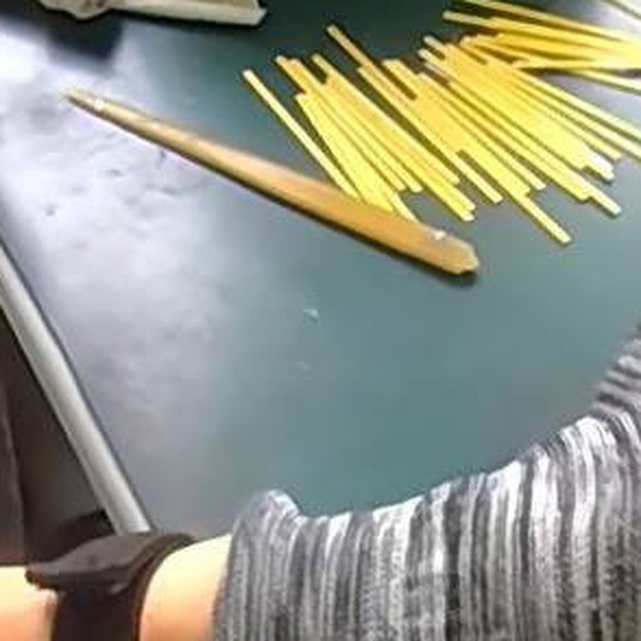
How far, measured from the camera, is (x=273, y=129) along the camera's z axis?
574mm

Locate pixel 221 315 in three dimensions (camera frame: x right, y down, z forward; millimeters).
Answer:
(-41, -3, 502)

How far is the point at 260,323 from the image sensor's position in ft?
1.651

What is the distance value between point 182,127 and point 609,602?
0.383 m

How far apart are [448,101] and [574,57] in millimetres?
76

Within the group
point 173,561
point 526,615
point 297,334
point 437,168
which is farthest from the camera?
point 437,168

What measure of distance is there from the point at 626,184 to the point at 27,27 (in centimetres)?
31.2

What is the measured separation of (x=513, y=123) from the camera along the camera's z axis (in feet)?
1.892

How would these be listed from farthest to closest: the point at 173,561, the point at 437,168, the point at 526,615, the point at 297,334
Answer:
the point at 437,168 → the point at 297,334 → the point at 173,561 → the point at 526,615

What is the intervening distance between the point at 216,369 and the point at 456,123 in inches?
6.95

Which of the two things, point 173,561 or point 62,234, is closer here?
point 173,561

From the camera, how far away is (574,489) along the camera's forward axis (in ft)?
0.802

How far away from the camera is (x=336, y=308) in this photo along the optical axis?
509mm

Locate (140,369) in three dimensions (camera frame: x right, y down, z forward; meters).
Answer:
(-0.071, 0.019, 0.482)

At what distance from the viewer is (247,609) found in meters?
0.263

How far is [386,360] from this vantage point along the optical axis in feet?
1.632

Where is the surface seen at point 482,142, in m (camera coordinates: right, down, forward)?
(0.076, -0.084, 0.566)

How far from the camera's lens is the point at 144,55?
0.600 m

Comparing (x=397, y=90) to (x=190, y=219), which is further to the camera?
(x=397, y=90)

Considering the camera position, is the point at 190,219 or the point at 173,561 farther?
the point at 190,219

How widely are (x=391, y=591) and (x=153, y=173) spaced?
328mm

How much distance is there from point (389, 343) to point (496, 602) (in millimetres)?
264

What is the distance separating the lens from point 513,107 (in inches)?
23.01
